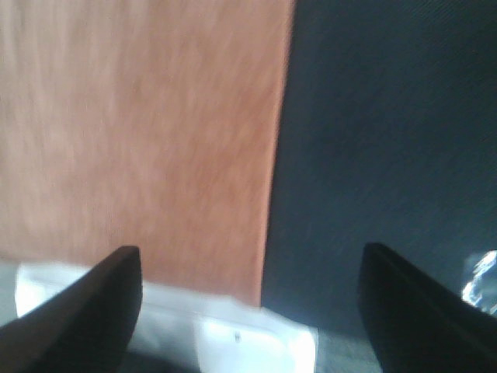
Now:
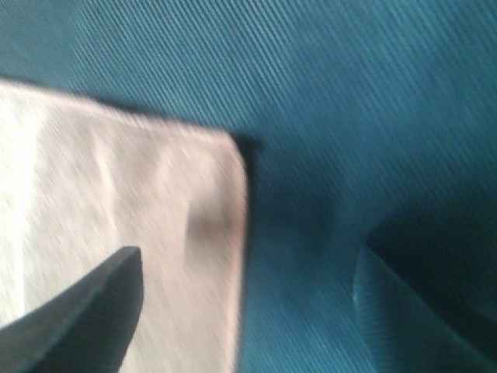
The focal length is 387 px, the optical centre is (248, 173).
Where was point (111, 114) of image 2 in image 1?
out of view
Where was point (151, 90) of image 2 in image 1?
out of view
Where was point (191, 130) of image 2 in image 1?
out of view
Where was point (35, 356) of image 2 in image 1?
on the gripper
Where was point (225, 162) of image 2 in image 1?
out of view
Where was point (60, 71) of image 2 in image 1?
out of view
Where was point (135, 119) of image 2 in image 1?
out of view
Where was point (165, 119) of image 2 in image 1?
out of view
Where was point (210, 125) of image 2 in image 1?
out of view
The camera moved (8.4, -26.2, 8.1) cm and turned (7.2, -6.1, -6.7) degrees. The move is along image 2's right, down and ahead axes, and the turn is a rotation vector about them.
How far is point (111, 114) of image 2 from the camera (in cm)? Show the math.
In image 1: out of view, so can't triangulate
Depth by eye: about 14.4 cm
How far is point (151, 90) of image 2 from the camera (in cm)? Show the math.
In image 1: out of view, so can't triangulate
Depth by eye: about 13.7 cm
